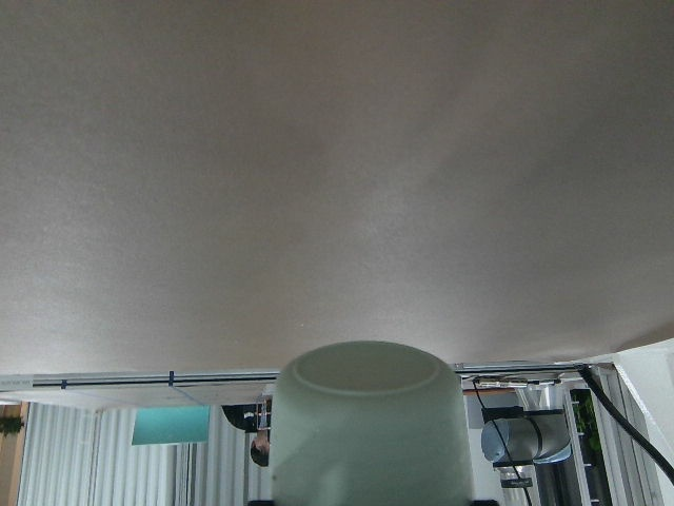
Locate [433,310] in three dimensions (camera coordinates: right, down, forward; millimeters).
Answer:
(72, 41, 367)

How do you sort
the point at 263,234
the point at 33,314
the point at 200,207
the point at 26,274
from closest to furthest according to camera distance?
the point at 200,207
the point at 263,234
the point at 26,274
the point at 33,314

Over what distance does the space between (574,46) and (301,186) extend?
89mm

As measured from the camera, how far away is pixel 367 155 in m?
0.146

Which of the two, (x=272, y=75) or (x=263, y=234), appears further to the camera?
(x=263, y=234)

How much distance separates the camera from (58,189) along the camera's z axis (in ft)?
0.518

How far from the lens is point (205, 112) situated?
123 millimetres

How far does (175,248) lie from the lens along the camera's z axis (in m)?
0.214

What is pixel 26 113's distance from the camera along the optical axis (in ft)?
0.393

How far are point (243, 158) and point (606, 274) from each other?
24.1 centimetres

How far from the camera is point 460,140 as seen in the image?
0.141 meters

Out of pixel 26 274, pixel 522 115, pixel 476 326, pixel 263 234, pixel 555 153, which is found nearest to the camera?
pixel 522 115

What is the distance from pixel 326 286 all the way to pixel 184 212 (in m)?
0.122

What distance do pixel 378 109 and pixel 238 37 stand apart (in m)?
0.040

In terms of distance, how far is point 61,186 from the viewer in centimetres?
15.6

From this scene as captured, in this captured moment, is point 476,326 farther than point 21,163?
Yes

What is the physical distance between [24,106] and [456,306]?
0.296m

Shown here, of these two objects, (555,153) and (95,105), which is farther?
(555,153)

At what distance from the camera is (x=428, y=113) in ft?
0.419

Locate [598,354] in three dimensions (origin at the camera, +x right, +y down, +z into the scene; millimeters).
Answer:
(359, 136, 674)

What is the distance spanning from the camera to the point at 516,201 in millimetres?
185

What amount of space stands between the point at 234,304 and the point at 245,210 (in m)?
0.148

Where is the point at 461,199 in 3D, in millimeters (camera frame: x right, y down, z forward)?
(46, -21, 180)
